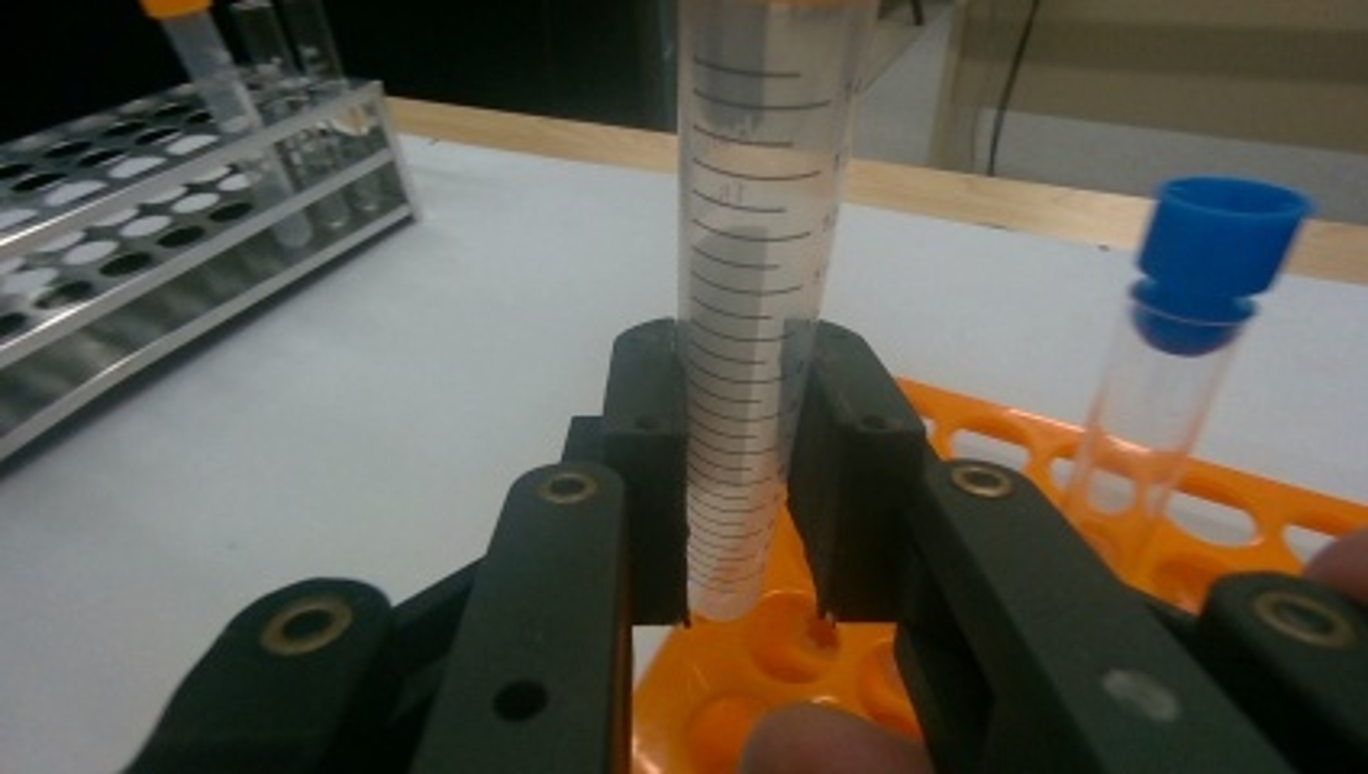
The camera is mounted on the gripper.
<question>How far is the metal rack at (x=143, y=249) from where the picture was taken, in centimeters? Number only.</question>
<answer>27.7</answer>
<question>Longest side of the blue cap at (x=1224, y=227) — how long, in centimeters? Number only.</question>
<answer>2.3</answer>
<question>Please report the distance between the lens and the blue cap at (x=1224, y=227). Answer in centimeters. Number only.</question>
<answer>8.4</answer>
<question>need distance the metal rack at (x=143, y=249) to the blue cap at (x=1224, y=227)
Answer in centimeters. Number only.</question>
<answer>34.1</answer>
